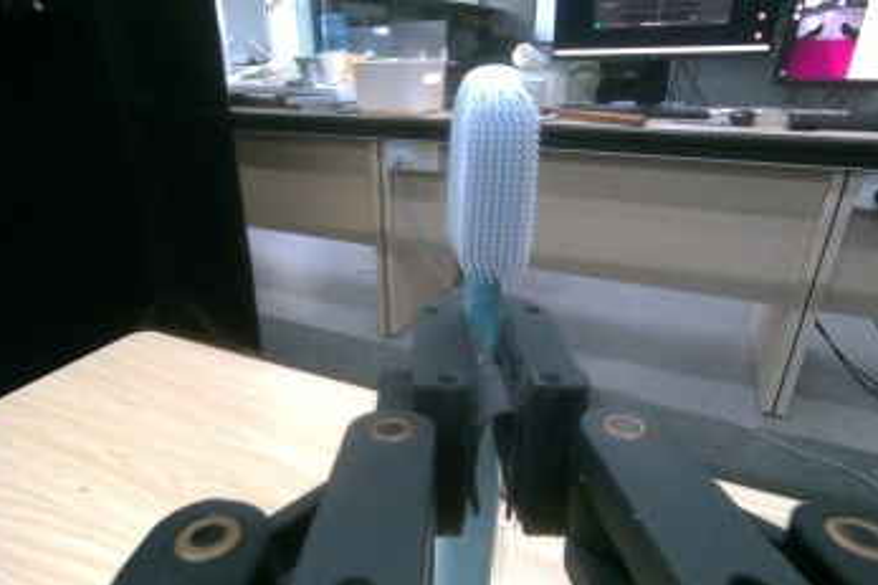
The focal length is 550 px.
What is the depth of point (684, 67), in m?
1.674
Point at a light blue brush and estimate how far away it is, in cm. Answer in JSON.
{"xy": [497, 112], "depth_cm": 8.3}
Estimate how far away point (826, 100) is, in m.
1.549
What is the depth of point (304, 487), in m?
0.403
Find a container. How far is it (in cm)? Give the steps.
Pixel: (398, 84)
Opposite edges: (355, 86), (444, 86)
Size in the image = 444 - 355 = 89 px
Actual size ≈ 24.9 cm
Distance = focal length × actual size / size in the image = 550 × 24.9 / 89 = 153.9 cm
